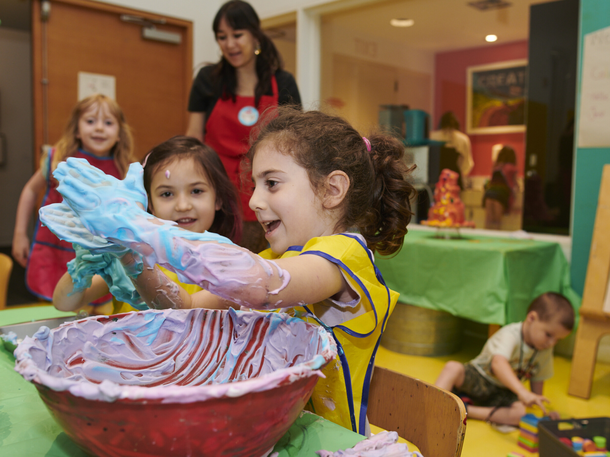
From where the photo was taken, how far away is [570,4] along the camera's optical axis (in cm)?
250

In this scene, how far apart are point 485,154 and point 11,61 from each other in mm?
5572

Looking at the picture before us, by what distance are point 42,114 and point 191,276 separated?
10.8 ft

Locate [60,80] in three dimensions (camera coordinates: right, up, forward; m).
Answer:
(-1.67, 1.01, 3.29)

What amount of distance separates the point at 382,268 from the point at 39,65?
2623mm

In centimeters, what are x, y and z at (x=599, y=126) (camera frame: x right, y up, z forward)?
(143, 50, 234)

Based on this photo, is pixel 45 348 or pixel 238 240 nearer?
pixel 45 348

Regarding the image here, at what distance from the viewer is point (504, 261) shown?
2117mm

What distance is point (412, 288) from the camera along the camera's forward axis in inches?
96.6

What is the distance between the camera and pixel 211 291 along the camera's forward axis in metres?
0.55

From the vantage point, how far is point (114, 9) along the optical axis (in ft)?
11.2

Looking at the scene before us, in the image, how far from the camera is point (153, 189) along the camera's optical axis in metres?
1.22

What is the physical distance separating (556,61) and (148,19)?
2772mm

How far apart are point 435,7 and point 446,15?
0.30 ft

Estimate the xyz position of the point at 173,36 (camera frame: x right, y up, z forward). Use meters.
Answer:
(-1.02, 1.48, 3.71)

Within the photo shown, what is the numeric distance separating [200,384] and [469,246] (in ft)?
6.02

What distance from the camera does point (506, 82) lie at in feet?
9.52

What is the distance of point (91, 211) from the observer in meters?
0.53

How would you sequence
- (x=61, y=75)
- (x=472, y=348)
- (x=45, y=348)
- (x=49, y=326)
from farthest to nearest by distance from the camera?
1. (x=61, y=75)
2. (x=472, y=348)
3. (x=49, y=326)
4. (x=45, y=348)

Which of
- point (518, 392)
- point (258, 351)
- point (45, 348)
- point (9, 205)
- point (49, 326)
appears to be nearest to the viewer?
point (45, 348)

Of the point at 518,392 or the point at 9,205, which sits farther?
the point at 9,205

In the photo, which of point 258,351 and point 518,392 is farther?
point 518,392

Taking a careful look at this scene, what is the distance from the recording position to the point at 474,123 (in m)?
3.06
